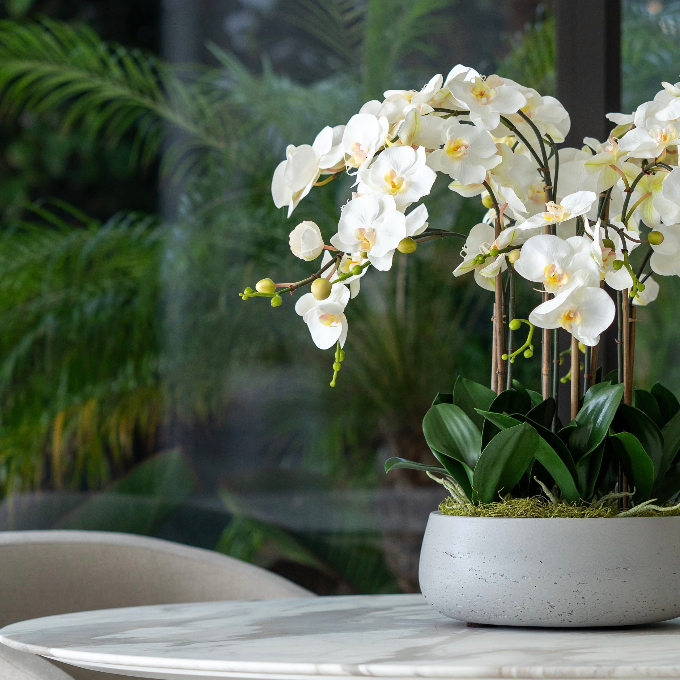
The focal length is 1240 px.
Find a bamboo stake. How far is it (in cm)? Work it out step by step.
Pixel: (575, 376)
Opposite edges: (572, 419), (575, 335)
Size in the image = sqrt((575 - 572)^2 + (419 - 335)^2) = 84 px
Physical size ≈ 10.5 cm
Depth = focal length * physical size / size in the image = 1240 * 10.5 / 84 = 155.0 cm
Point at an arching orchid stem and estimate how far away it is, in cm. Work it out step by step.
Pixel: (521, 138)
Opposite edges: (435, 109), (541, 164)
Size in the image = sqrt((541 - 435)^2 + (164 - 109)^2) = 119 px
Physical size ≈ 14.4 cm
Depth = focal length * physical size / size in the image = 1240 * 14.4 / 119 = 150.1 cm
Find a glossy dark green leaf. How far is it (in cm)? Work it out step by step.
Pixel: (504, 461)
Opposite edges: (478, 498), (530, 426)
Size in the image = sqrt((530 - 478)^2 + (498 - 426)^2) = 89 px
Physical size ≈ 10.2 cm
Depth = focal length * physical size / size in the image = 1240 * 10.2 / 89 = 142.1 cm
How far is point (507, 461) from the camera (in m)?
1.416
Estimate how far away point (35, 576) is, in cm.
203.2
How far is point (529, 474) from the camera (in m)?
1.469
